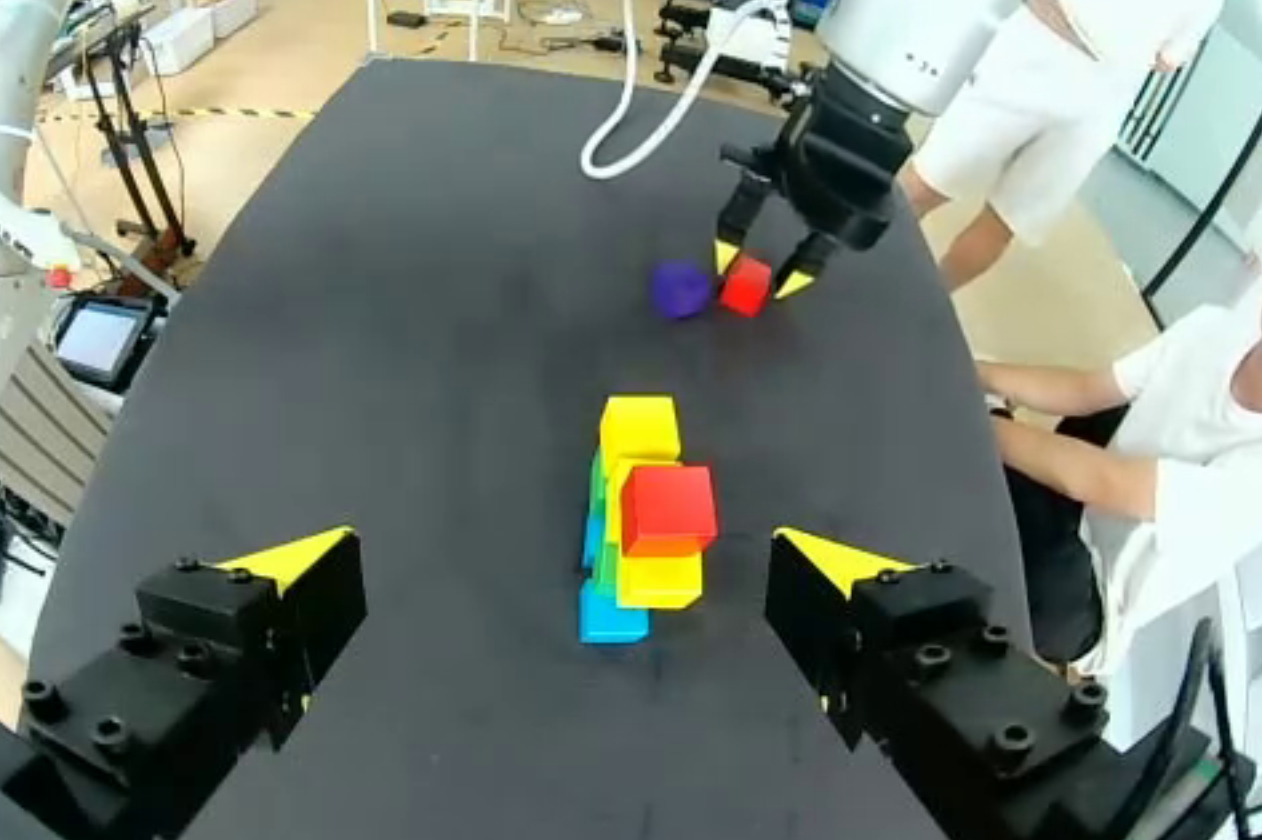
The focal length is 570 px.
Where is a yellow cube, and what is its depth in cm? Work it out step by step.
Pixel: (636, 428)
Endpoints: (601, 437), (676, 437)
Size in pixels = 676 - 601 = 75 px
Physical size ~ 3.4 cm
Distance from the camera = focal length * physical size / size in pixels = 570 * 3.4 / 75 = 25.8 cm
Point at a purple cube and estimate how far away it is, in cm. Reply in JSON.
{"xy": [679, 281], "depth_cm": 39.8}
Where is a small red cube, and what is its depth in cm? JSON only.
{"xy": [748, 278], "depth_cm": 40.9}
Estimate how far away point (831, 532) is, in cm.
32.0
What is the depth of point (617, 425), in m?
0.255
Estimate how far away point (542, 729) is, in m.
0.236
